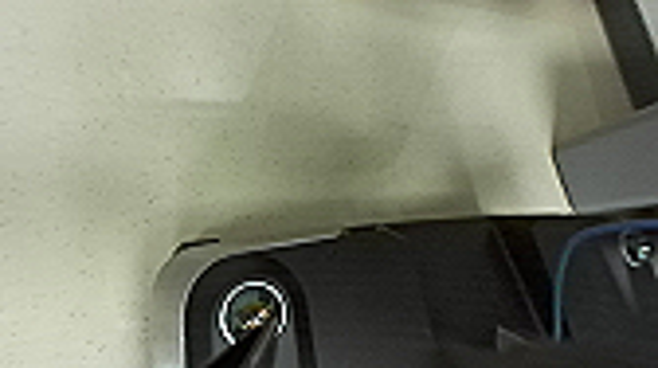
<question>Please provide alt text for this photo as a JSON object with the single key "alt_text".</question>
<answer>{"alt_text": "A close view of a dark device with a rounded corner and a ringed circular recess, set against a pale speckled surface."}</answer>
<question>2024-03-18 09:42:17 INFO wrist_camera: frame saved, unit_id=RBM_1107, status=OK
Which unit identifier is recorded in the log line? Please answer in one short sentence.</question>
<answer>The recorded unit identifier is RBM_1107.</answer>
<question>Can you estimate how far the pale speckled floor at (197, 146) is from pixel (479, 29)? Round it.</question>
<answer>About 85 cm, straight-line.</answer>
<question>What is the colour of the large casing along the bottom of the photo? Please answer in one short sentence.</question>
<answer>The casing is black.</answer>
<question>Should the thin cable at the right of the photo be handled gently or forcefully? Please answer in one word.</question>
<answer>Gently</answer>
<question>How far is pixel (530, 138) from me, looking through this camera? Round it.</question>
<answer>96 cm from the camera.</answer>
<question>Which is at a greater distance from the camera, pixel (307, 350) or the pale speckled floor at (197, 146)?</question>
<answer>The pale speckled floor at (197, 146) is more distant.</answer>
